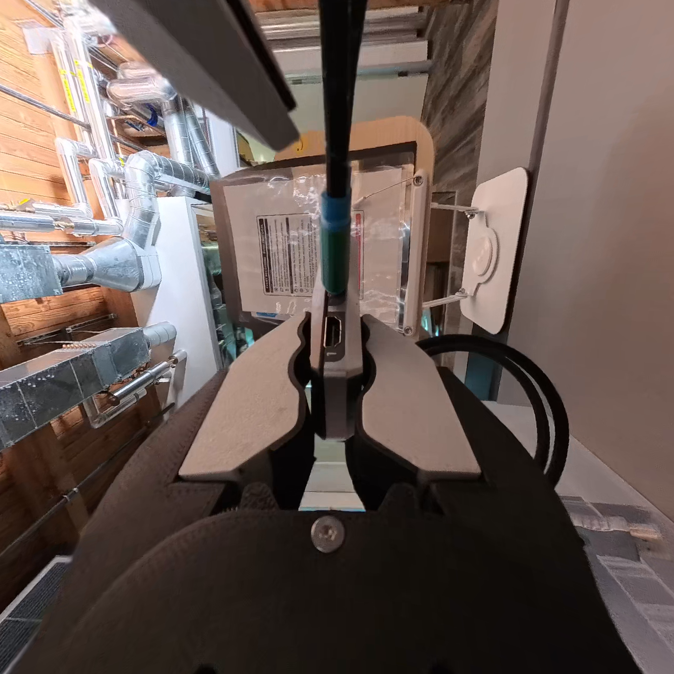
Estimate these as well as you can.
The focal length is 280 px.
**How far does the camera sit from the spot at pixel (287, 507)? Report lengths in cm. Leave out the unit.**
16.6

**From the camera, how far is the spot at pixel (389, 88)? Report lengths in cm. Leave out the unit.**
342.5

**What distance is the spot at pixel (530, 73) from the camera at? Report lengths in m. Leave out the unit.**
0.346

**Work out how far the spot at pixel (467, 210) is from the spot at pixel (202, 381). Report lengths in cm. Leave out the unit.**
323.1

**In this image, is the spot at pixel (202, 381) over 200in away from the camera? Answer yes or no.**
no

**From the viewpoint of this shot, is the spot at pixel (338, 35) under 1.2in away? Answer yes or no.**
no

